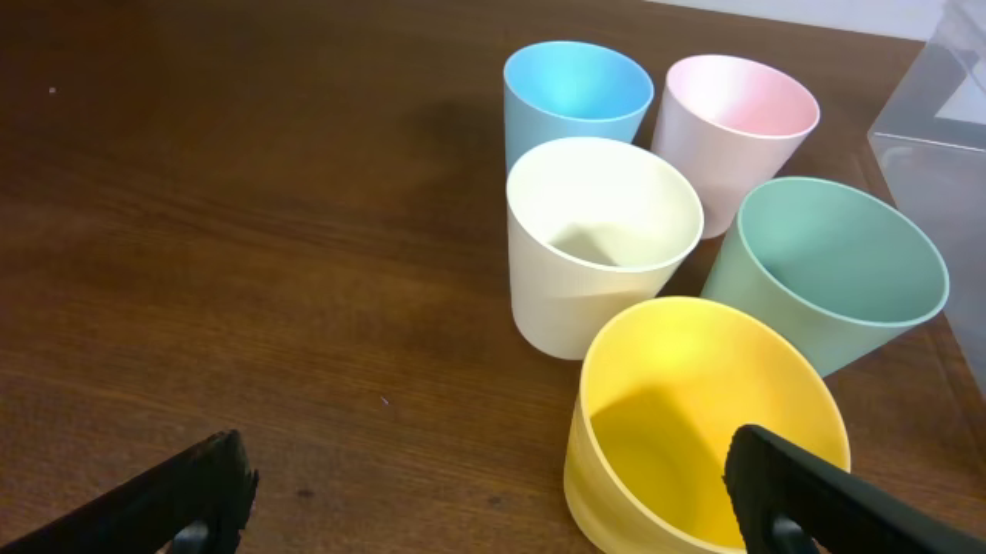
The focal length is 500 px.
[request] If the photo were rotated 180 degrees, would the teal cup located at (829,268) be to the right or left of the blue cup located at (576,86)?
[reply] Left.
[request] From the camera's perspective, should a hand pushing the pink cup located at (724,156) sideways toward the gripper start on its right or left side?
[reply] Right.
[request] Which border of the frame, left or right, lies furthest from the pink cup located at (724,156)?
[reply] Left.
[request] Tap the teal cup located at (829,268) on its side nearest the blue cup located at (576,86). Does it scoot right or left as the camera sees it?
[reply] Right.
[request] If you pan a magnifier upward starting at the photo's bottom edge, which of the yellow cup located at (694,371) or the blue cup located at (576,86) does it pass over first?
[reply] The yellow cup.
